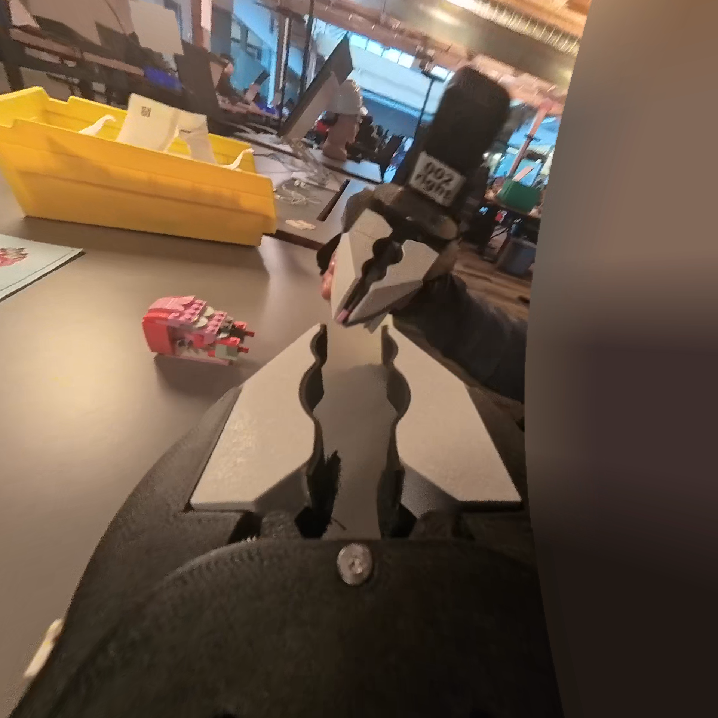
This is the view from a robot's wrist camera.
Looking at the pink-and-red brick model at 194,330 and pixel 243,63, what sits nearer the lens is the pink-and-red brick model at 194,330.
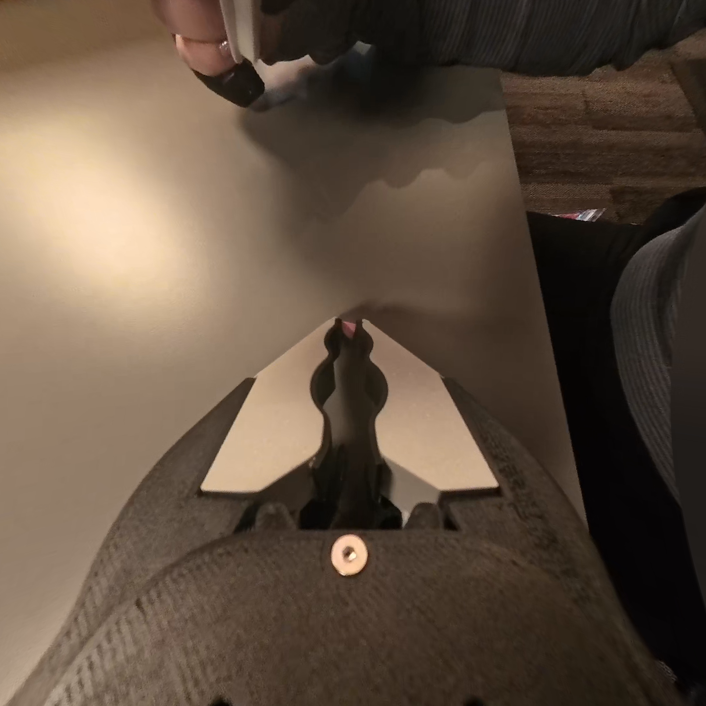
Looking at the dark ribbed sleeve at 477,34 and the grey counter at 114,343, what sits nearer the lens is the grey counter.
